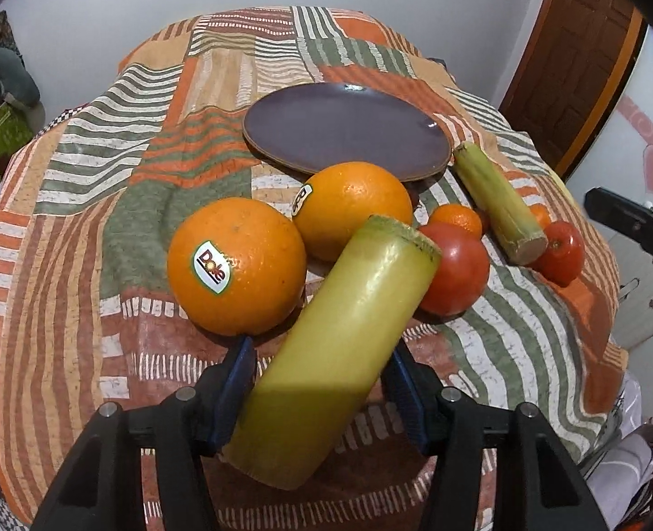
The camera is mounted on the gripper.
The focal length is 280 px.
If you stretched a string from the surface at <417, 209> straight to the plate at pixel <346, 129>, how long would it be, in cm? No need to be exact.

approx 11 centimetres

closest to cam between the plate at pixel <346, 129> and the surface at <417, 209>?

I'd say the surface at <417, 209>.

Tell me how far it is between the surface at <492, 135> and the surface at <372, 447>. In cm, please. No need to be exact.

I'd say 37 centimetres.

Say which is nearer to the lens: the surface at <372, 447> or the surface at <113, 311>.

The surface at <372, 447>, I think.

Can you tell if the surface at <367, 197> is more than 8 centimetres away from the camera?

yes

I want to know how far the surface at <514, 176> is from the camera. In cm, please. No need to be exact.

25 centimetres from the camera.

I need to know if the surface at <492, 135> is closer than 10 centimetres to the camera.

no

